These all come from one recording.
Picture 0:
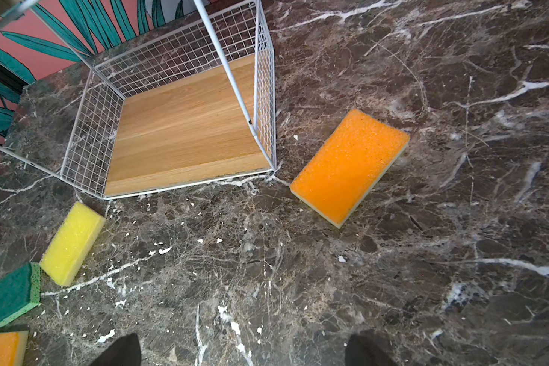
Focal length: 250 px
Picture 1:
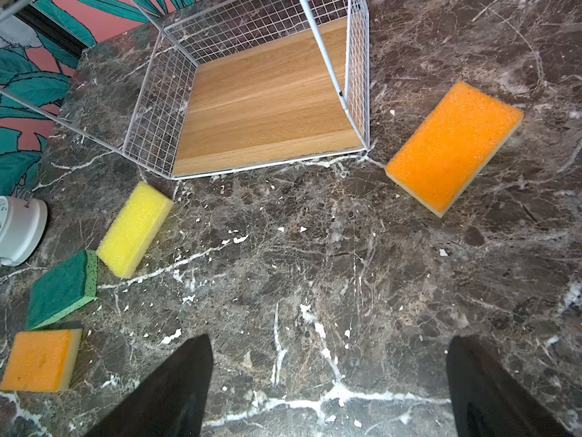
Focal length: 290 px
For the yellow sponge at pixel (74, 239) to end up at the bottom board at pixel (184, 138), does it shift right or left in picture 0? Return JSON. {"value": "right"}
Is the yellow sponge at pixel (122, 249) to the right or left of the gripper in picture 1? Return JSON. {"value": "left"}
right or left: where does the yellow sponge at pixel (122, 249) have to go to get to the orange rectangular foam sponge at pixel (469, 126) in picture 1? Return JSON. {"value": "right"}
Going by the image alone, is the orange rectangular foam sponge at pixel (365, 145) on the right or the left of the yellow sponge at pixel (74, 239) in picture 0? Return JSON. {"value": "right"}
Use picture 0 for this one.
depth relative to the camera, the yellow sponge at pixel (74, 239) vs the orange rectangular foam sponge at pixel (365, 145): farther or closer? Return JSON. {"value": "farther"}
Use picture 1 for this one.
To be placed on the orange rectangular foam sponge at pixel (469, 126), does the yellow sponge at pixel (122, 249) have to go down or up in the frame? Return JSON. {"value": "up"}
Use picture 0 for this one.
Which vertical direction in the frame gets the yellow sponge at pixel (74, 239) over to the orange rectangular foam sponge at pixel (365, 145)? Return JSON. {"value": "up"}
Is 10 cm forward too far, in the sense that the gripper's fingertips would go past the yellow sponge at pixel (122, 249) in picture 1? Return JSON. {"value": false}
